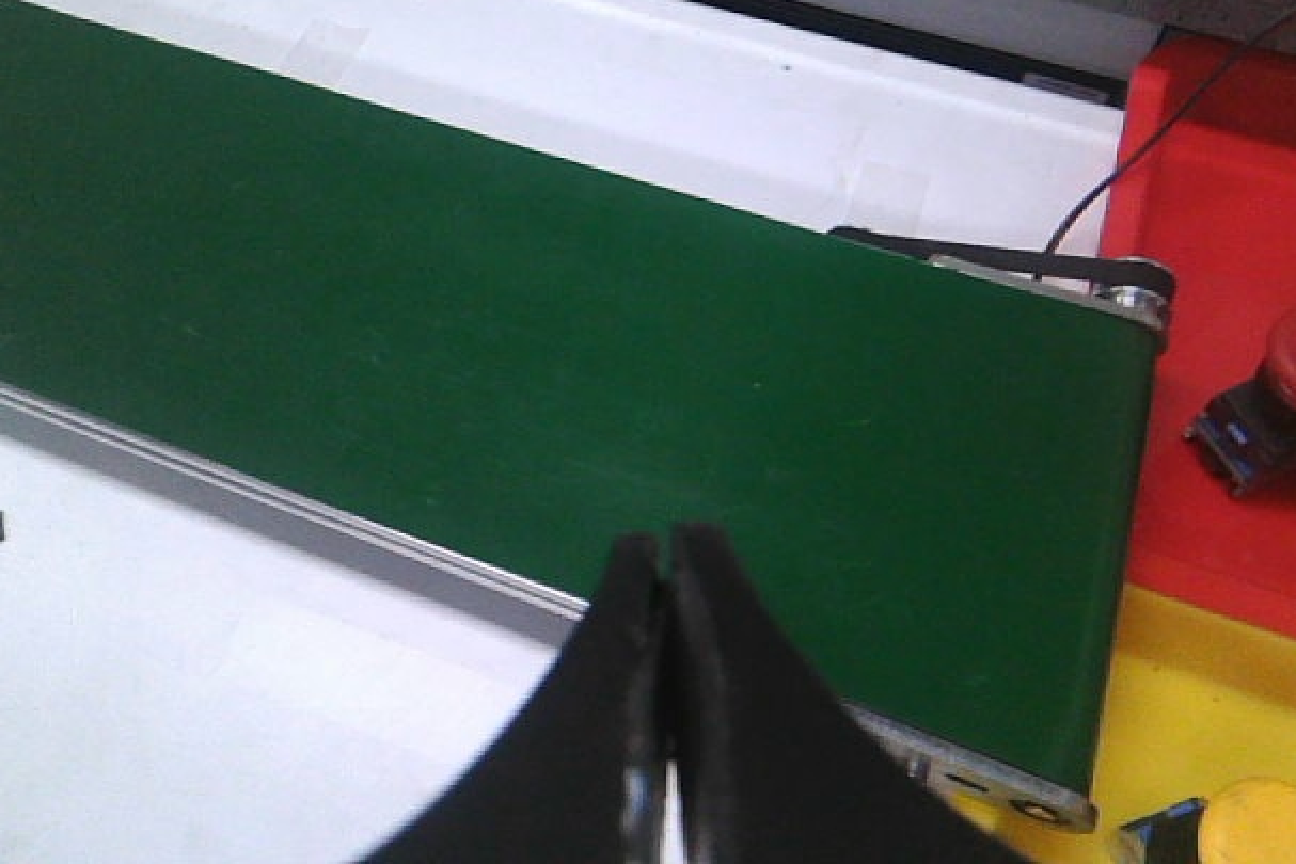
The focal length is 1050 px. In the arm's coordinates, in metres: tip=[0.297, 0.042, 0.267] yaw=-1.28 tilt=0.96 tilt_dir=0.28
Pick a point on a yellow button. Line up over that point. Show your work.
Yellow button: at (1260, 820)
Where the gripper would land: below the picture
Offset right in the picture ≈ 0.143 m
Offset up in the picture ≈ 0.006 m
Picture right, in the arm's axes = (cos(yaw), sin(yaw)) = (cos(-1.28), sin(-1.28)) = (0.287, -0.958)
Picture up, in the arm's axes = (-sin(yaw), cos(yaw)) = (0.958, 0.287)
Move = offset right * picture right + offset up * picture up = 0.143 * (0.287, -0.958) + 0.006 * (0.958, 0.287) = (0.047, -0.135) m
New position = tip + move = (0.297, 0.042) + (0.047, -0.135) = (0.344, -0.093) m
Length of the move = sqrt(0.047^2 + (-0.135)^2) = 0.143 m
Lined up to begin with (within 0.02 m)? 0.143 >= 0.02, so no
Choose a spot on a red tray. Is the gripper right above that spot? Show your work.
Red tray: at (1237, 201)
Where the gripper would land: below the picture
Offset right in the picture ≈ 0.242 m
Offset up in the picture ≈ 0.258 m
Picture right, in the arm's axes = (cos(yaw), sin(yaw)) = (cos(-1.28), sin(-1.28)) = (0.287, -0.958)
Picture up, in the arm's axes = (-sin(yaw), cos(yaw)) = (0.958, 0.287)
Move = offset right * picture right + offset up * picture up = 0.242 * (0.287, -0.958) + 0.258 * (0.958, 0.287) = (0.317, -0.158) m
New position = tip + move = (0.297, 0.042) + (0.317, -0.158) = (0.614, -0.116) m
Length of the move = sqrt(0.317^2 + (-0.158)^2) = 0.354 m
Lined up (within 0.02 m)? 0.354 >= 0.02, so no
